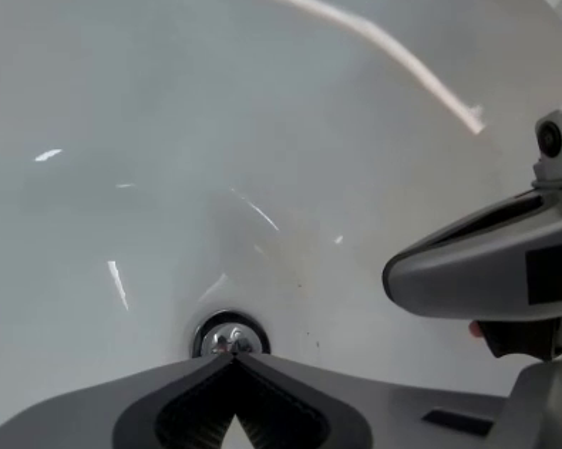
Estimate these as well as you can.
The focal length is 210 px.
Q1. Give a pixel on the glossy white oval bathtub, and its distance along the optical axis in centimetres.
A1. (x=131, y=101), 12.5 cm

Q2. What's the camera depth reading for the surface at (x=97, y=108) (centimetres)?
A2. 11.4

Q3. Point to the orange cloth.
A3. Not visible.

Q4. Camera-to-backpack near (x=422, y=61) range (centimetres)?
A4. No backpack visible.

